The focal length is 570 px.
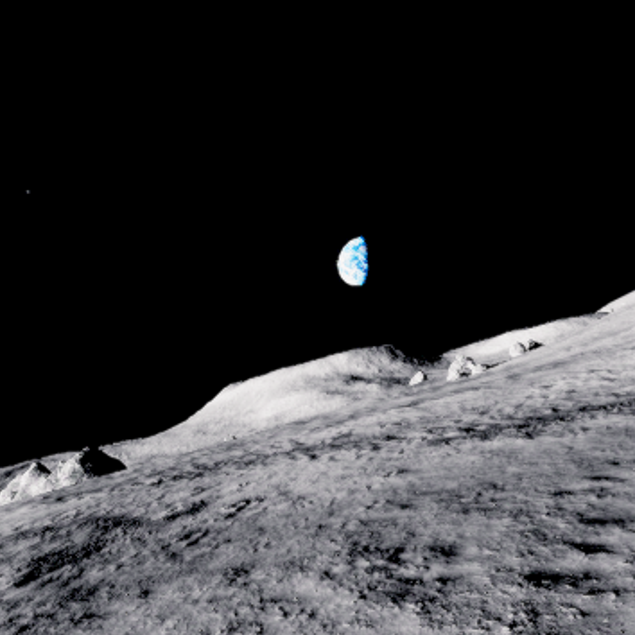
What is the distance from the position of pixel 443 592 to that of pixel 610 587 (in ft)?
6.68

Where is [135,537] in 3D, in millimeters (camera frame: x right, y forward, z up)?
(-5991, 18541, -7370)

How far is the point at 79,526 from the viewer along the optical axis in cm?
2598

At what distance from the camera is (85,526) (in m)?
25.4

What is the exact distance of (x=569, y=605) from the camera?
5.92 meters

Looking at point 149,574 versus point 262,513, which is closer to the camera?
point 149,574

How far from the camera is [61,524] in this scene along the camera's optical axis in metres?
28.9

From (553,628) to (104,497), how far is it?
40418mm

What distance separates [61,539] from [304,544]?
622 inches

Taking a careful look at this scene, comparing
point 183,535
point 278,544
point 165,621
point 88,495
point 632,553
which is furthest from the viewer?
point 88,495

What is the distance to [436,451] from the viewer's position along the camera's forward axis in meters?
20.9

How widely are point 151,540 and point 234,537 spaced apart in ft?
13.4

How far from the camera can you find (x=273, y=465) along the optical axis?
3218cm

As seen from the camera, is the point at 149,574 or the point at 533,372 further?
the point at 533,372

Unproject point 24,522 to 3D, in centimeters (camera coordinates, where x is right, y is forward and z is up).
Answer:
(-1874, 3626, -1340)

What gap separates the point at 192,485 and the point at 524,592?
2858 centimetres

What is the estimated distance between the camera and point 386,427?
37.9 m

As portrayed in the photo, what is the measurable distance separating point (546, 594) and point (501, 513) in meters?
3.97

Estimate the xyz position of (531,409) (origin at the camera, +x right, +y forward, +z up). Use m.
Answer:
(10.11, 26.46, -4.53)

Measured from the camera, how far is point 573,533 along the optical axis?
321 inches

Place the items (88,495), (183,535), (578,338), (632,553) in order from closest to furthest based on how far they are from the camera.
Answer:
(632,553)
(183,535)
(88,495)
(578,338)

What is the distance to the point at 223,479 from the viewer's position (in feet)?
102

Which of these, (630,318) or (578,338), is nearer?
(630,318)
